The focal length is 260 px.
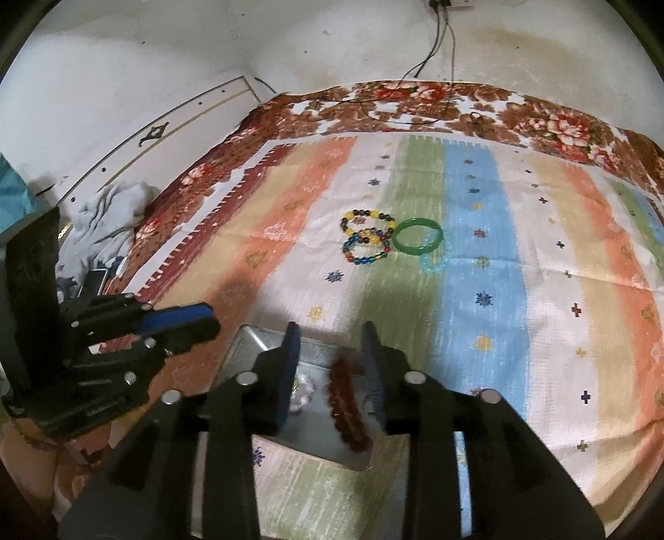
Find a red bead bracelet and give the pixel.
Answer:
[347, 409]

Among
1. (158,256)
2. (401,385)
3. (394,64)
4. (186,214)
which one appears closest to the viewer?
(401,385)

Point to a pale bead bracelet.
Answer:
[303,391]

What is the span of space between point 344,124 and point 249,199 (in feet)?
1.352

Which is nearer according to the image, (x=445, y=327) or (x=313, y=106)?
(x=445, y=327)

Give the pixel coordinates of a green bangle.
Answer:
(417,241)

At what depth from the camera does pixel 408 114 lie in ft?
2.206

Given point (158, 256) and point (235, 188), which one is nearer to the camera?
point (158, 256)

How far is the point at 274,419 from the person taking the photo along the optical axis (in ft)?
0.209

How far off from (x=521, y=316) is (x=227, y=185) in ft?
2.203

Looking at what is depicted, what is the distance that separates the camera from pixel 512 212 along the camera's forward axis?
0.338 meters

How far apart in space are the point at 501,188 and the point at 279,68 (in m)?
1.120

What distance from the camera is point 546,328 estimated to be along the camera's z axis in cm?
21.2

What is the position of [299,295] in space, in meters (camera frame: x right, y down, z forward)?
(-0.041, 0.034, 0.320)

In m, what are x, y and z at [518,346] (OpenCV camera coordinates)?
(0.201, 0.084, 0.212)

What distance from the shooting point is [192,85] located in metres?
0.747

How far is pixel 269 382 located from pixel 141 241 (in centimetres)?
61.8

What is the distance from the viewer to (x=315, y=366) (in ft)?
0.820

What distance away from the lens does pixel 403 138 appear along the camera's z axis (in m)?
0.568

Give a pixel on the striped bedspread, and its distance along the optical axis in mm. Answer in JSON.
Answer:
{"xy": [477, 291], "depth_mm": 271}

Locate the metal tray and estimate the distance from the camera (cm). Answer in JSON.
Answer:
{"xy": [249, 339], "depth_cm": 22.8}

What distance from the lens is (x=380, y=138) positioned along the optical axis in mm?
592
